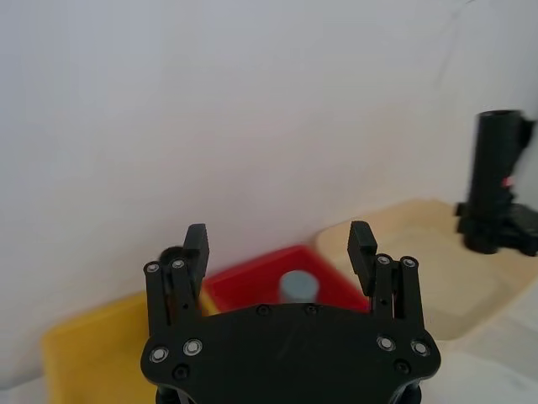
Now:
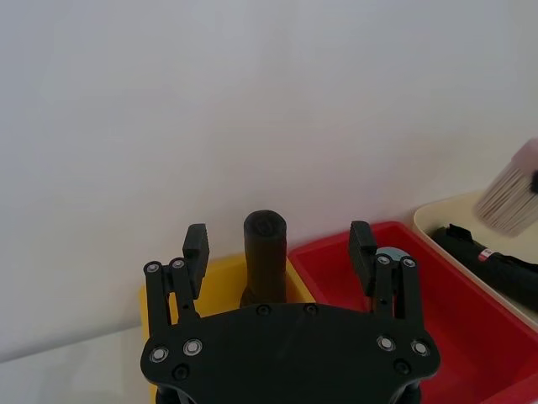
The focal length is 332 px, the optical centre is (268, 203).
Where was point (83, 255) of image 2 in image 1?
out of view
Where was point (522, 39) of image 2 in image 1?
[394, 94]
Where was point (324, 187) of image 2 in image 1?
[235, 218]
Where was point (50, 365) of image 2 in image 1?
out of view
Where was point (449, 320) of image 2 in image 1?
hidden
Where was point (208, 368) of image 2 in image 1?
on the gripper
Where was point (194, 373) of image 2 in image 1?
on the gripper
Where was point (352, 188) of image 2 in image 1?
[262, 218]
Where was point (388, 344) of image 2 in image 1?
on the gripper
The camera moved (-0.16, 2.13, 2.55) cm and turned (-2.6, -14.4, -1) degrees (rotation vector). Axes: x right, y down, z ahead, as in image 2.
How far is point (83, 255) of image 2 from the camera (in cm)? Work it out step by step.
Same point in image 1: out of view, so can't triangulate
Depth by eye: about 36.2 cm
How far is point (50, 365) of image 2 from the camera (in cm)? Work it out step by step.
Same point in image 1: out of view, so can't triangulate
Depth by eye: about 38.9 cm
